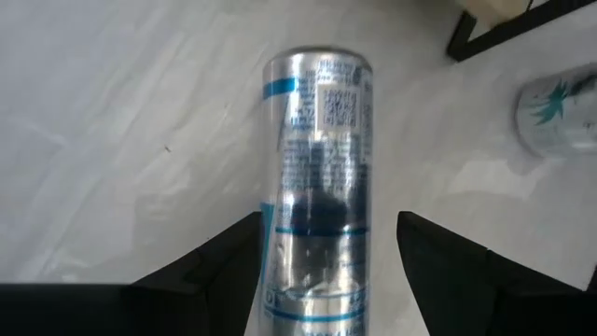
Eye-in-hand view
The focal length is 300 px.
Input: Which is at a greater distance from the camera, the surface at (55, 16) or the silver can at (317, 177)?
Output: the surface at (55, 16)
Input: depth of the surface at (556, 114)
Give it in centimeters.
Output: approx. 18.5 centimetres
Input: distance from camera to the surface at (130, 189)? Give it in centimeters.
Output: approx. 14.9 centimetres
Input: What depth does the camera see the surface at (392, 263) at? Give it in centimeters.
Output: approx. 18.9 centimetres
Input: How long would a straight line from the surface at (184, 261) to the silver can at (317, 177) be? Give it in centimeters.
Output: approx. 6.1 centimetres
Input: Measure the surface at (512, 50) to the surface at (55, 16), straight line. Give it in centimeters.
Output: approx. 28.0 centimetres
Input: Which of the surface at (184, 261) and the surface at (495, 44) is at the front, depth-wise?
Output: the surface at (184, 261)
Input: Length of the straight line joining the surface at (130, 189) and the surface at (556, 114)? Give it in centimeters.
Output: approx. 24.9 centimetres
